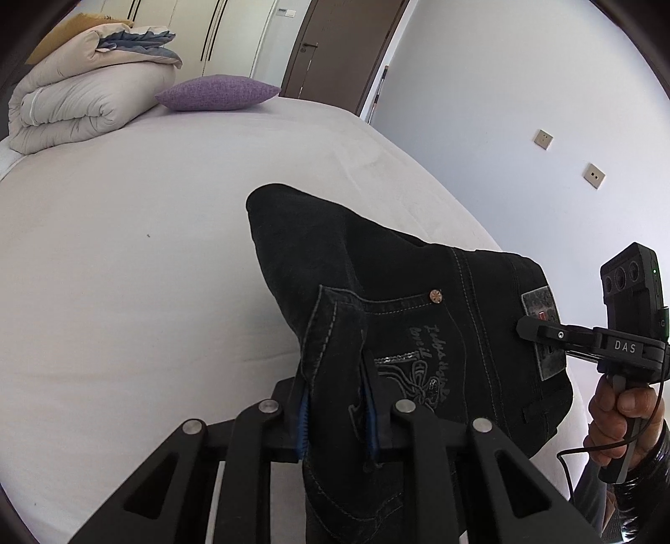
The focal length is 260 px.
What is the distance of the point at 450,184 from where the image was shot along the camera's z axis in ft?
5.05

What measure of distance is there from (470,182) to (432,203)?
125.1 cm

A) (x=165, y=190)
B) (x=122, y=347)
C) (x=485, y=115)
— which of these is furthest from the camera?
(x=485, y=115)

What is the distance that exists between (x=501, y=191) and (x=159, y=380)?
1616 mm

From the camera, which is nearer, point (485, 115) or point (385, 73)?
point (485, 115)

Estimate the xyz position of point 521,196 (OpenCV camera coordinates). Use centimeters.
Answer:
(101.1, -49.9, 106.2)

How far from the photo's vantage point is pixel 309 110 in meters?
0.82

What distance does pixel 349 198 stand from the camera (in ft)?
1.24

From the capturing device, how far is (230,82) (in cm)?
55.8

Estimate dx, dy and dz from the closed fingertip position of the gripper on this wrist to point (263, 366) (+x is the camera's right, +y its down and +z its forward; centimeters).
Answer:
(-5.3, 2.4, 5.3)

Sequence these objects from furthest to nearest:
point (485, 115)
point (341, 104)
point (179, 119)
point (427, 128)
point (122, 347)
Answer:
point (341, 104), point (427, 128), point (485, 115), point (179, 119), point (122, 347)

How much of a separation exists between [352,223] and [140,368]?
0.634 ft

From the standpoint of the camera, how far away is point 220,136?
1.489ft

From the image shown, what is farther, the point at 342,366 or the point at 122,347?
the point at 122,347

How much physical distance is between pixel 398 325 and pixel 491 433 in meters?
0.09

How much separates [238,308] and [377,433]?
0.17 m

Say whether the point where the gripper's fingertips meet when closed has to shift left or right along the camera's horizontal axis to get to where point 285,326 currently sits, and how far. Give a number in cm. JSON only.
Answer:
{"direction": "left", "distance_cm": 4.1}

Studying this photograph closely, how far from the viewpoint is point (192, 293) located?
0.20 metres

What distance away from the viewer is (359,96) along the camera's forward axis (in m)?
2.09

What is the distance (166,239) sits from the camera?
23.4 cm

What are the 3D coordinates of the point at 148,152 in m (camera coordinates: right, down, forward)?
(-0.366, -0.268, 0.352)

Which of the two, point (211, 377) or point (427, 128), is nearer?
point (211, 377)

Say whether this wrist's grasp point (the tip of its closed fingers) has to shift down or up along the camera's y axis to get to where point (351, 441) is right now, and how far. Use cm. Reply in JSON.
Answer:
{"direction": "down", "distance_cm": 2.7}

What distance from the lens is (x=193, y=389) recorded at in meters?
0.16

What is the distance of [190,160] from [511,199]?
4.851 feet

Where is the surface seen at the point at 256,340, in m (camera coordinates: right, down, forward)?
(-0.062, 0.041, 0.195)

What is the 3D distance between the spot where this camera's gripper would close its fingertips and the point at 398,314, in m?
0.05
